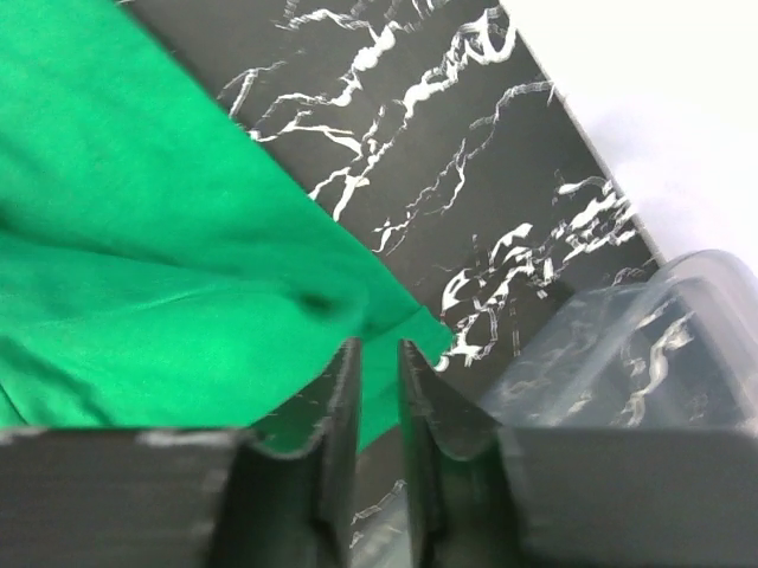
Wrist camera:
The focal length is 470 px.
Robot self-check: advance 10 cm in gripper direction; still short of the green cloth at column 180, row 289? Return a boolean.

false

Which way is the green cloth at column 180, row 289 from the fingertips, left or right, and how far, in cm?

9.9 to the left

